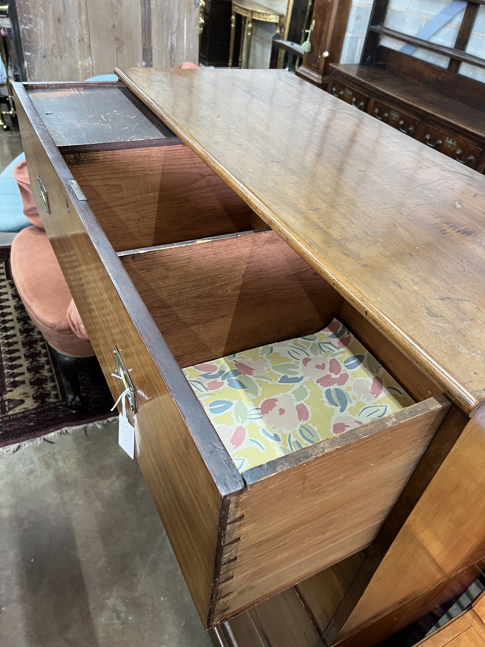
> Which of the white string on tag near (123, 402) and the floral patterned drawer liner is at the front, depth-wise?
The white string on tag.
> Estimate the camera's range to the paper price tag near (126, 436). [centimeters] Say it as you would aloud.
One hundred one centimetres.
